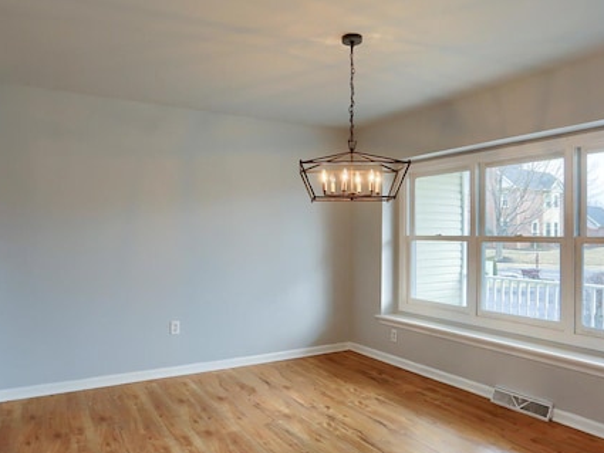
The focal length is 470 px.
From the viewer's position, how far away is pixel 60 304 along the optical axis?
399cm

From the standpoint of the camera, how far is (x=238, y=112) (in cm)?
470

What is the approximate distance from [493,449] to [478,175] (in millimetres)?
2352

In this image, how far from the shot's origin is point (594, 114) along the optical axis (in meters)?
3.19

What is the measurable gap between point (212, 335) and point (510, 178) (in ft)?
10.3

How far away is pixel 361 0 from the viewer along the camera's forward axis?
2444 millimetres

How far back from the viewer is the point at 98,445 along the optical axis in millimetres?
3010

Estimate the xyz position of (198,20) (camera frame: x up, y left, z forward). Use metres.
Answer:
(1.16, 0.59, 2.67)

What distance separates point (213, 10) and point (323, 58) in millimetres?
922

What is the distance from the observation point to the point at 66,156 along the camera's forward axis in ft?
13.2

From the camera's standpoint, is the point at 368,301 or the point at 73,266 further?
the point at 368,301

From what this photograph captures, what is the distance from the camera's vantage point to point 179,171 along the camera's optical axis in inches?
177

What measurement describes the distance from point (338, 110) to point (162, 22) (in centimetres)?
224

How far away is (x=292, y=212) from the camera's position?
16.8 feet

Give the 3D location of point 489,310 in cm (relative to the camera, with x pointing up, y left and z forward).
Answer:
(-75, -168, 419)

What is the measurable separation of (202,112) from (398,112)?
194 cm

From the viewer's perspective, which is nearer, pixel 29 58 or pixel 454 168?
pixel 29 58

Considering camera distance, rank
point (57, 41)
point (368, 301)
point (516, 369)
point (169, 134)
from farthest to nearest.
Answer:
point (368, 301)
point (169, 134)
point (516, 369)
point (57, 41)

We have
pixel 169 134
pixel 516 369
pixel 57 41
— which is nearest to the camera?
pixel 57 41

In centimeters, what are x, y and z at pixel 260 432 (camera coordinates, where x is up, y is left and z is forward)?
(-142, 28, 321)

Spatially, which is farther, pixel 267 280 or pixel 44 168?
pixel 267 280

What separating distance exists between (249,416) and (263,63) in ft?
8.46

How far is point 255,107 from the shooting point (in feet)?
14.8
